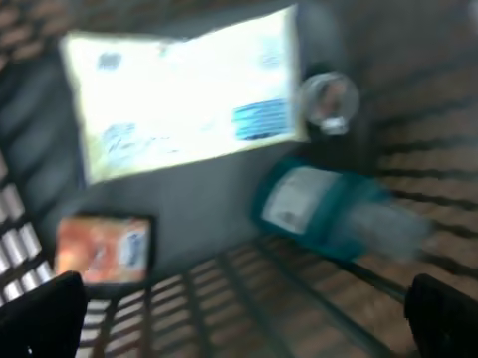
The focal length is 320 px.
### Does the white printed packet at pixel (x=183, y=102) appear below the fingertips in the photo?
no

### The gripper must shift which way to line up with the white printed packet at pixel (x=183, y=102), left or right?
left

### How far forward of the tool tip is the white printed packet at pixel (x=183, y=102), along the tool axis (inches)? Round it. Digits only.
9

